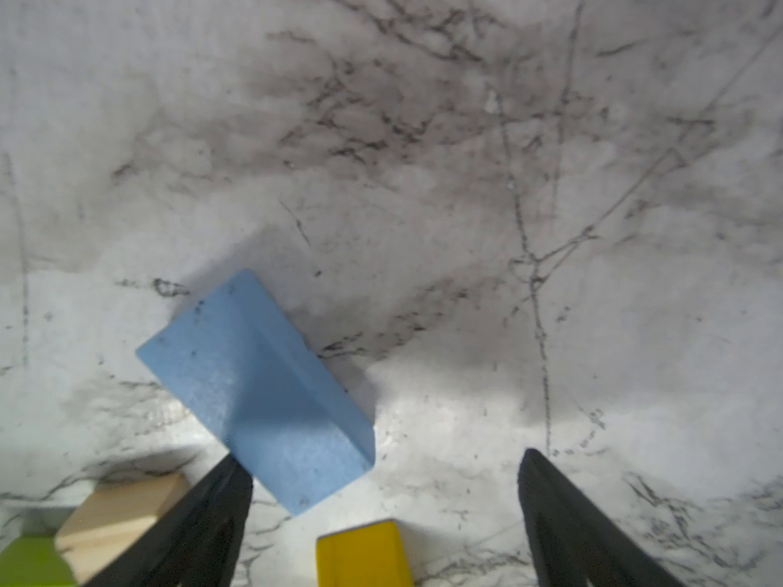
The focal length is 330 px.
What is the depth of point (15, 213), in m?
0.08
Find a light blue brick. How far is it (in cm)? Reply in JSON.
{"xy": [257, 387], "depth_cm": 8.0}
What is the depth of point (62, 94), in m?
0.07
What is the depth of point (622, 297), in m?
0.10
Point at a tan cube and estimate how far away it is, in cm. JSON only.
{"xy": [118, 512], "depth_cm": 9.3}
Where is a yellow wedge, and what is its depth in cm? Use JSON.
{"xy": [363, 554], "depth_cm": 11.0}
